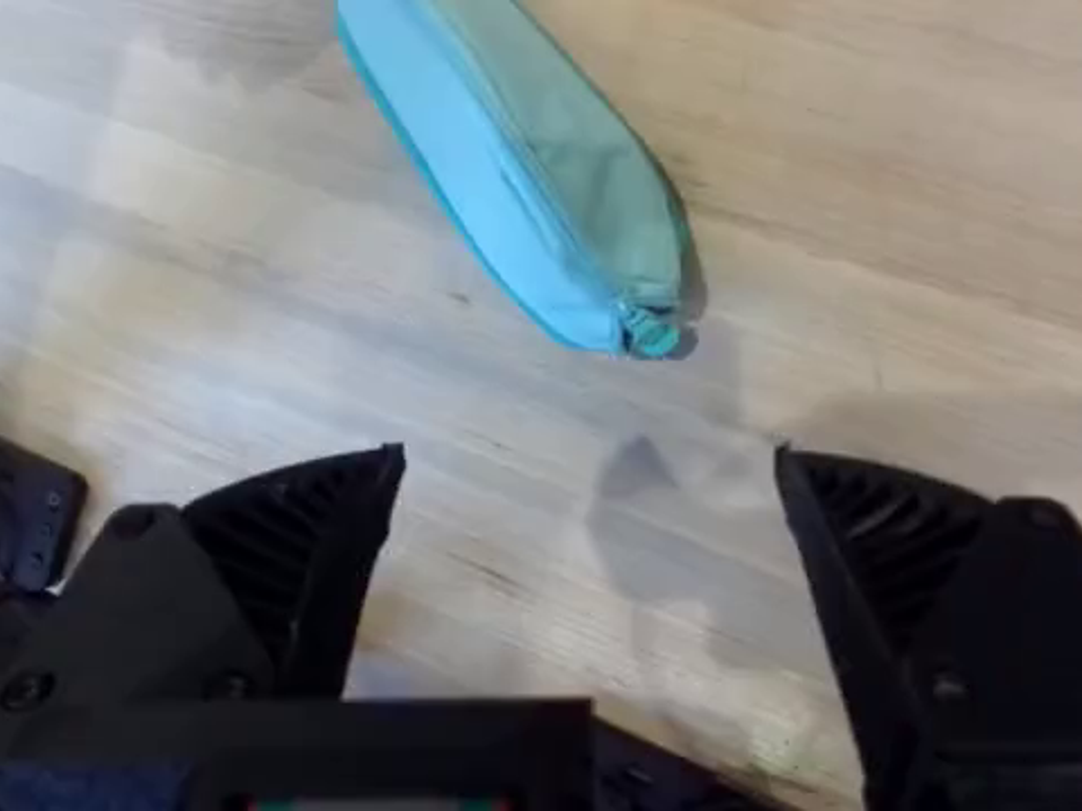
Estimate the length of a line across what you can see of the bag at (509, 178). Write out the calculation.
Real size ≈ 8.4 cm
Endpoints: (452, 218), (611, 108)
Apparent size = sqrt((611 - 452)^2 + (218 - 108)^2) = 193 px
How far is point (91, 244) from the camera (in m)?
0.467
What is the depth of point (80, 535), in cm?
46.9
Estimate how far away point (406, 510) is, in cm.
42.2
